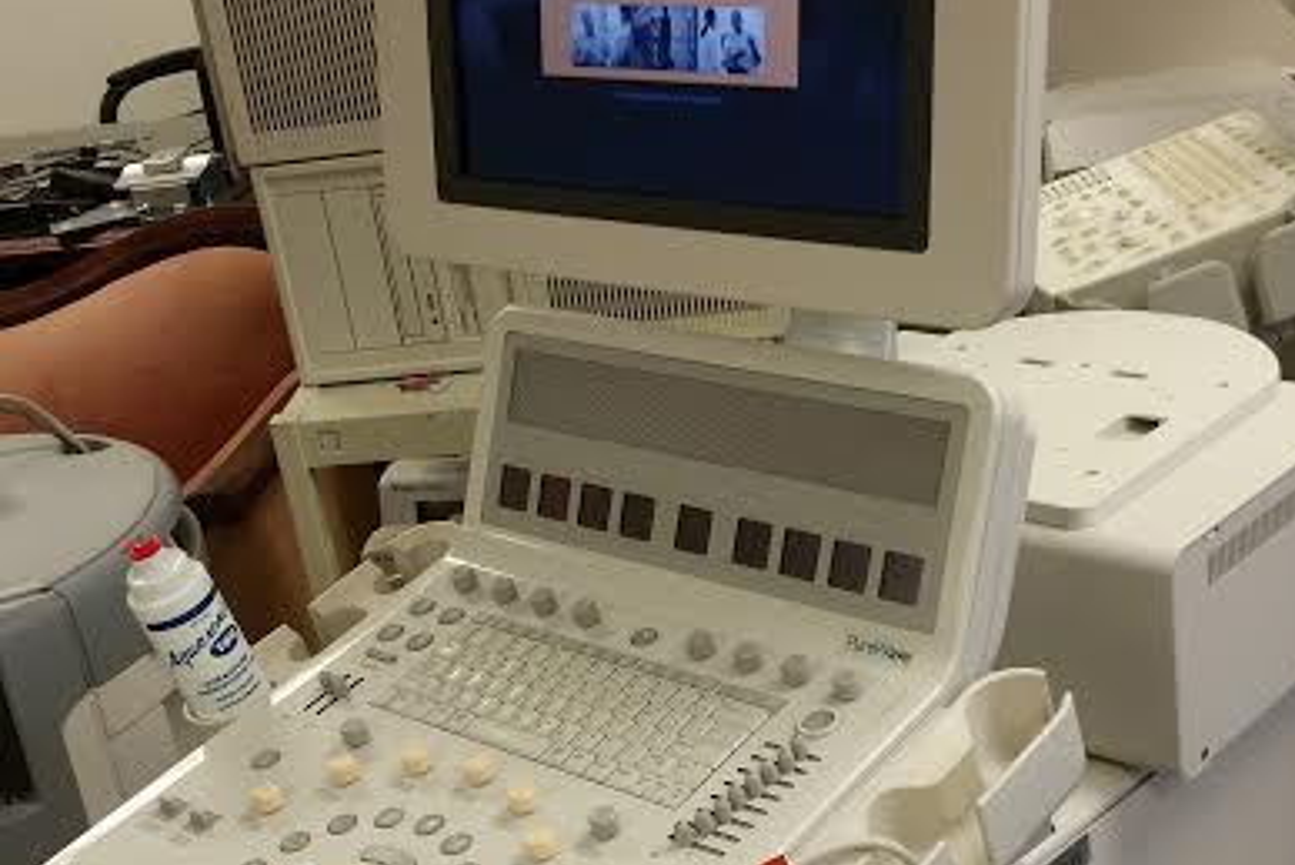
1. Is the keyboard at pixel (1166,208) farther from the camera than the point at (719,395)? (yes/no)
Yes.
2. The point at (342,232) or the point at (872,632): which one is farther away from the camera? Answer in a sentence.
Depth comparison of the point at (342,232) and the point at (872,632): the farther is the point at (342,232).
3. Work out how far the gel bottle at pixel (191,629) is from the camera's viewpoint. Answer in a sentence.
The distance between the lens and the gel bottle at pixel (191,629) is 1.36m.
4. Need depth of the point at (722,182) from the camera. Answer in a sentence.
The photo places the point at (722,182) at a depth of 1.35m.
